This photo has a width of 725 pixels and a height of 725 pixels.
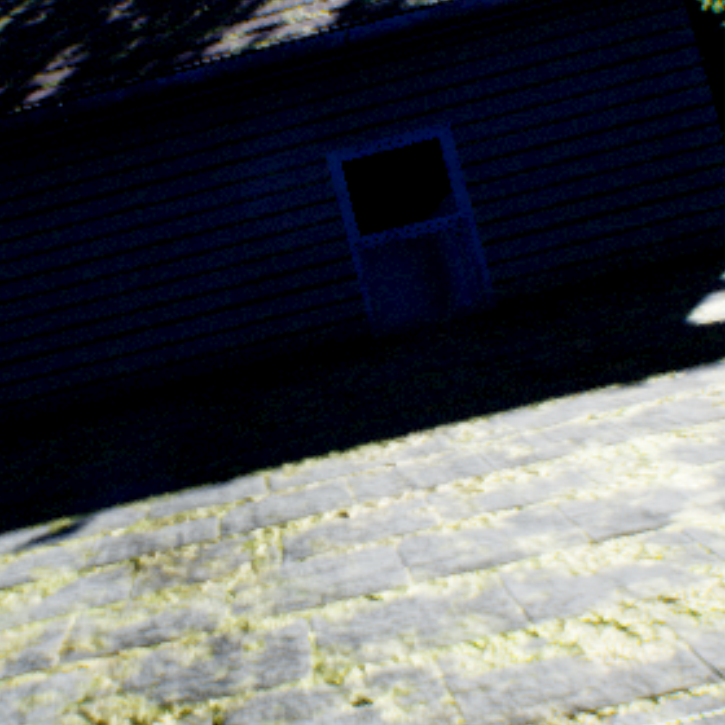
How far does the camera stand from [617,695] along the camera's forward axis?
199 cm

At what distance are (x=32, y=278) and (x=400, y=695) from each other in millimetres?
5470

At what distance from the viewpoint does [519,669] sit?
214cm

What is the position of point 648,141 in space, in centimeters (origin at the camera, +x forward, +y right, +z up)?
(714, 225, 180)

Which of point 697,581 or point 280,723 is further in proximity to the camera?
point 697,581

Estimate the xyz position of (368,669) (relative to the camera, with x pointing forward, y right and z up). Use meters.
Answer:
(2.24, 0.00, -0.81)

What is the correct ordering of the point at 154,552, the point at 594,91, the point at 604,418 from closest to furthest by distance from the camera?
the point at 154,552 < the point at 604,418 < the point at 594,91

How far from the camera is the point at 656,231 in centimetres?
714

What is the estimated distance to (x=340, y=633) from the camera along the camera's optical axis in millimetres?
2440

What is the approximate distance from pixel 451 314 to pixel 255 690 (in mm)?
5011

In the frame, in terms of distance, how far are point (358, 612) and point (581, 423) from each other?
1664 millimetres

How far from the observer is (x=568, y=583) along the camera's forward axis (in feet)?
8.19

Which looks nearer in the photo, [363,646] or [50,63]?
[363,646]

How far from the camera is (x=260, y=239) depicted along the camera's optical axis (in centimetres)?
676

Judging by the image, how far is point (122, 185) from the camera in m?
6.63

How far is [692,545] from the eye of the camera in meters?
2.59

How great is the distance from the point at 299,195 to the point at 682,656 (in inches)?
209

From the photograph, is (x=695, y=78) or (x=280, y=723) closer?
(x=280, y=723)

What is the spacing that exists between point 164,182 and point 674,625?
550 cm

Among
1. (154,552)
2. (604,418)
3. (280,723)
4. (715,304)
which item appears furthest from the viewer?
(715,304)

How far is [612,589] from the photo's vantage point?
2430mm

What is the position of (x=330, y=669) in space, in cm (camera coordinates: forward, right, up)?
(227, -10, -82)

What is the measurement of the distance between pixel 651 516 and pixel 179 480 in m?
2.28
